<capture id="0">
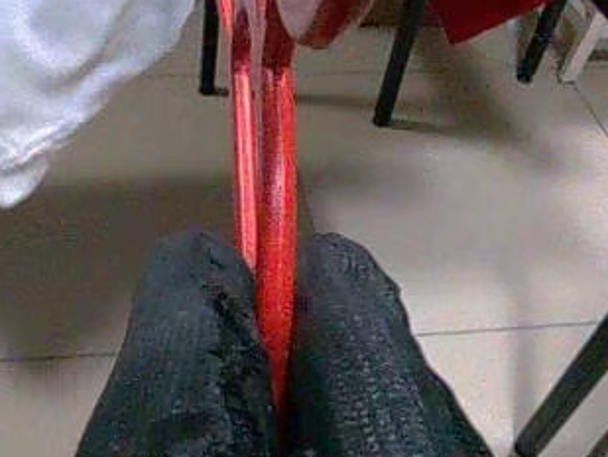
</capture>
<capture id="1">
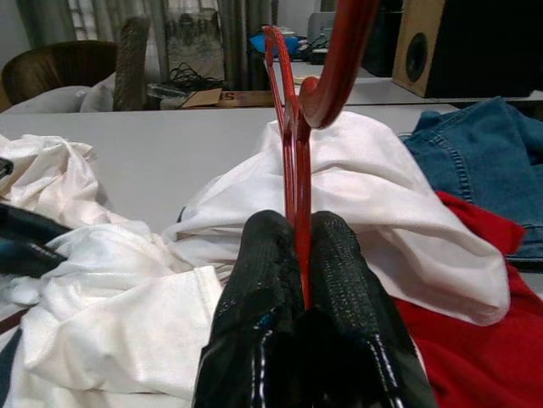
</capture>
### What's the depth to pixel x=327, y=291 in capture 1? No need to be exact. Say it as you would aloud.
six centimetres

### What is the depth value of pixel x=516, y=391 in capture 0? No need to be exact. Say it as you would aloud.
one hundred seven centimetres

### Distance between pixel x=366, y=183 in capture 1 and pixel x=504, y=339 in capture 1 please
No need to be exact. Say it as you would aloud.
twelve centimetres

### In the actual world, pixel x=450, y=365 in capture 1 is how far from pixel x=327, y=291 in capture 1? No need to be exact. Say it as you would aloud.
sixteen centimetres

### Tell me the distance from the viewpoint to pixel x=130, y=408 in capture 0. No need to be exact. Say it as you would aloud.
six centimetres

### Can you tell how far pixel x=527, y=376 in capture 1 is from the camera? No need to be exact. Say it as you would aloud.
eighteen centimetres

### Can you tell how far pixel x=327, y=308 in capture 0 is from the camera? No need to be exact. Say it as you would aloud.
seven centimetres

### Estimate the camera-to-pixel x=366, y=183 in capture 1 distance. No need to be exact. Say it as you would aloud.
twenty centimetres

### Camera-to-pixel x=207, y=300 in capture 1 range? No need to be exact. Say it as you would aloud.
nineteen centimetres

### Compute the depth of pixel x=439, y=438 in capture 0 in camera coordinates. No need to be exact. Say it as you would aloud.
six centimetres

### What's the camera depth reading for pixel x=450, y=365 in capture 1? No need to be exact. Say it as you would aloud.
eighteen centimetres

